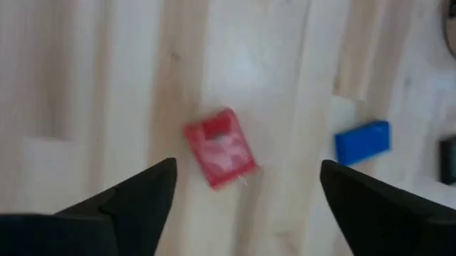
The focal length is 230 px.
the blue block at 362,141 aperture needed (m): 0.035
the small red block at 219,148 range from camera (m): 0.190
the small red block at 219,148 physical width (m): 0.044
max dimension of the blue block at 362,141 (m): 0.064
